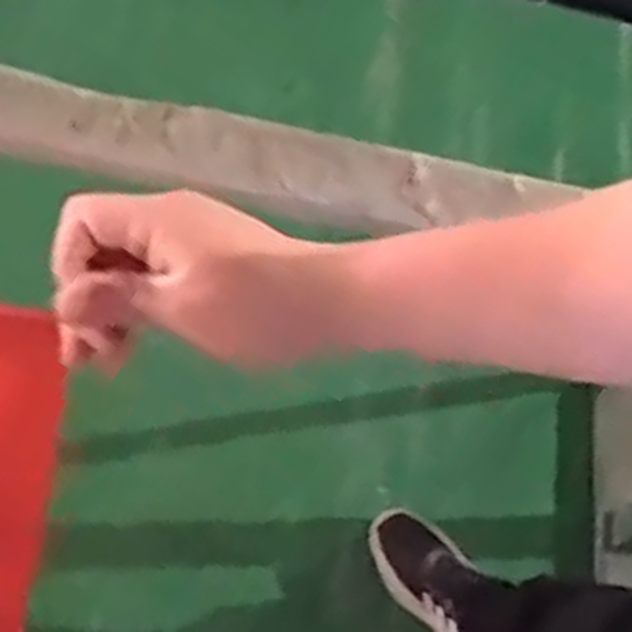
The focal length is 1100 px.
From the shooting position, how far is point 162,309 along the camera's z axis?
46.7 centimetres

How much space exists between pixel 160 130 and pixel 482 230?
0.351m

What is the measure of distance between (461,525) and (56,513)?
56.4cm

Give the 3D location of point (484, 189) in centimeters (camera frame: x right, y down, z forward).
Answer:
(11.7, -8.9, 78.1)

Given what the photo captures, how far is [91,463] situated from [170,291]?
1.072 meters

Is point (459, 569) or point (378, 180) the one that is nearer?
point (378, 180)

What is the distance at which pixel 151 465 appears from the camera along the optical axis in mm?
1517

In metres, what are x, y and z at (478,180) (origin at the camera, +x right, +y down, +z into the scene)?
(0.113, -0.096, 0.782)

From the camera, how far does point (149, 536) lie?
4.957 feet

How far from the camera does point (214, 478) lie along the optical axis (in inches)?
60.63

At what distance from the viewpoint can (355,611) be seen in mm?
1537

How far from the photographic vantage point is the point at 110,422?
1.489 meters

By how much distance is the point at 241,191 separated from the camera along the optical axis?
779 mm

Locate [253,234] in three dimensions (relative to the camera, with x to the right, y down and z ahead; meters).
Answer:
(-0.029, -0.037, 0.497)

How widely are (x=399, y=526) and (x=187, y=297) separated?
1.136m

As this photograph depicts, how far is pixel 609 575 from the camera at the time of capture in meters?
1.567

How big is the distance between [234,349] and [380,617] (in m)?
1.125

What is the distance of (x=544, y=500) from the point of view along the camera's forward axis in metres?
1.564

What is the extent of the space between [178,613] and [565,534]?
1.809 feet
